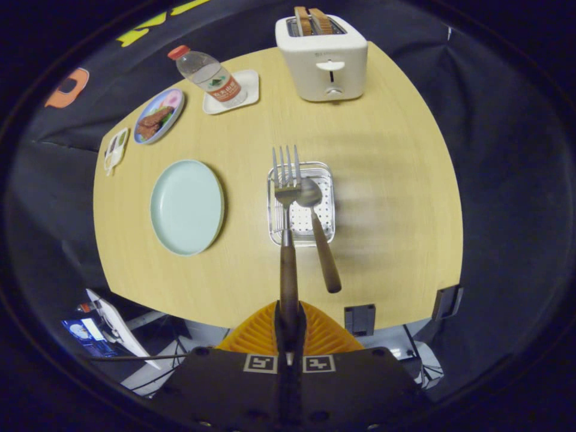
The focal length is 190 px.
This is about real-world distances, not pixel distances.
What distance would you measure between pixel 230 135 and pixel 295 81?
6.79 inches

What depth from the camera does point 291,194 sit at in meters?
0.171

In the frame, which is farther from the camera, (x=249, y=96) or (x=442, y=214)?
(x=249, y=96)

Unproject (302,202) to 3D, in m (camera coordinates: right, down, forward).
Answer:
(0.021, -0.022, 0.274)

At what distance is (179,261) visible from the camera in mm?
359

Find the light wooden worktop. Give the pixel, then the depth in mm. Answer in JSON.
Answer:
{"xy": [383, 180], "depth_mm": 275}

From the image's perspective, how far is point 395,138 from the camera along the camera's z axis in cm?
27.0

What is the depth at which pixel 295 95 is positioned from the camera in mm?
306

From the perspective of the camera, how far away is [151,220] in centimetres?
34.4

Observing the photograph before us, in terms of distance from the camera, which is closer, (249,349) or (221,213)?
(249,349)

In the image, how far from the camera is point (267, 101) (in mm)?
319

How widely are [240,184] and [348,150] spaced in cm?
19.4

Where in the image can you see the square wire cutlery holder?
[300,203]

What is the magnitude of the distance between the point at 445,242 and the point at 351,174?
0.705 ft

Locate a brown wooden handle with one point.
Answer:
(317, 231)

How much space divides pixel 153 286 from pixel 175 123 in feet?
1.608

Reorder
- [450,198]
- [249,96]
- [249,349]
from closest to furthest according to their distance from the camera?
[249,349] < [450,198] < [249,96]

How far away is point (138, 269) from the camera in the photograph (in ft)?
1.310

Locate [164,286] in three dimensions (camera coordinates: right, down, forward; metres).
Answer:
(-0.306, 0.197, 0.374)

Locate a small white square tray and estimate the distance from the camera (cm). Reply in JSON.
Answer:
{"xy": [251, 83], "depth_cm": 32.4}

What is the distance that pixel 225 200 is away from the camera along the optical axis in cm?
33.4

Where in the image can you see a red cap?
(179, 53)
